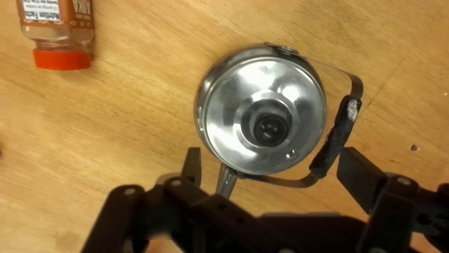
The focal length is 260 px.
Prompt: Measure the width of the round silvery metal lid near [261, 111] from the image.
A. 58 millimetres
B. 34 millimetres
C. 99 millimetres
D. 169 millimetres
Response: C

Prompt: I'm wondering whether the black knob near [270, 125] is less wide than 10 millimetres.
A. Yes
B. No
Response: B

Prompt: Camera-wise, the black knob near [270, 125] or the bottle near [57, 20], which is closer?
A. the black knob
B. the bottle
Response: A

